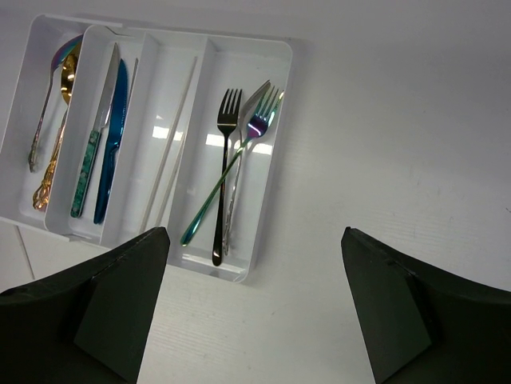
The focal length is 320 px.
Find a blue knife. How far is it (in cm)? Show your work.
Location: (120, 102)
Endpoints: (100, 222), (125, 65)
Size in the image = √((125 - 100)² + (222 - 65)²) = 159 px
Real size ≈ 20.6 cm
Distance from the camera = focal length × real size / size in the image = 320 × 20.6 / 159 = 41.5 cm
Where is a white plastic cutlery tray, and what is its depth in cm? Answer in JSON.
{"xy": [222, 62], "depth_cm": 38.2}
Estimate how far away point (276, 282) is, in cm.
35.6
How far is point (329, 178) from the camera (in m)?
0.35
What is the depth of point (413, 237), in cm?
32.8
